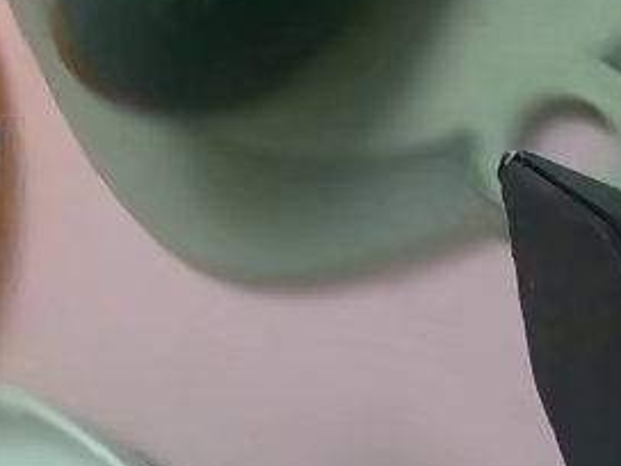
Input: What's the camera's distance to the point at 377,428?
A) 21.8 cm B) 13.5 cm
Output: A)
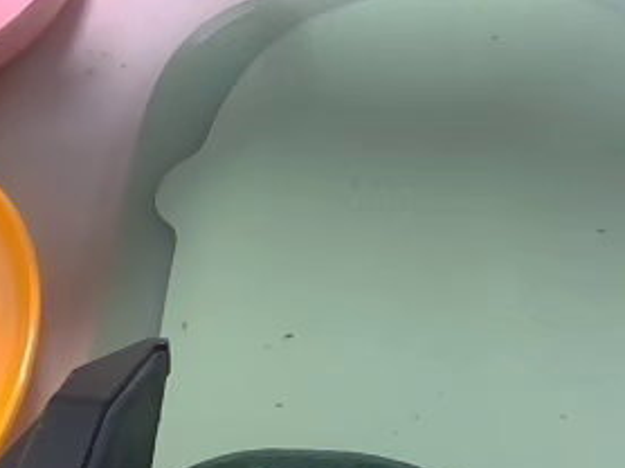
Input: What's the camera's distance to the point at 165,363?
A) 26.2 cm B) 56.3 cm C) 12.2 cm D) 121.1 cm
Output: C)
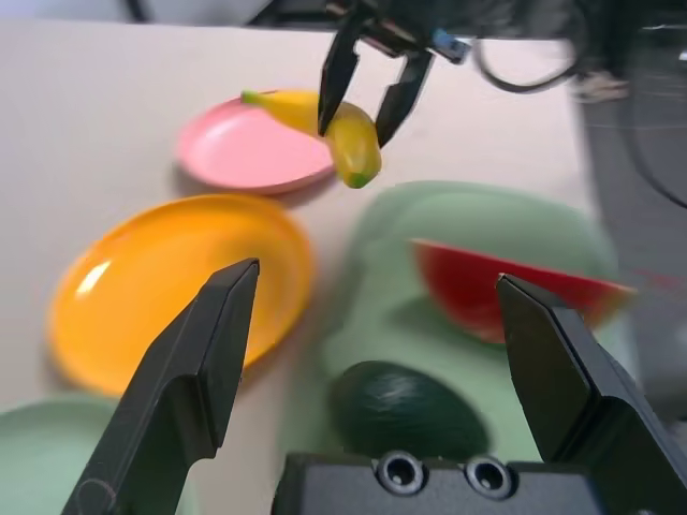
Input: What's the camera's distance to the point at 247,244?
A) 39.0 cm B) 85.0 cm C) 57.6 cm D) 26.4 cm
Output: A)
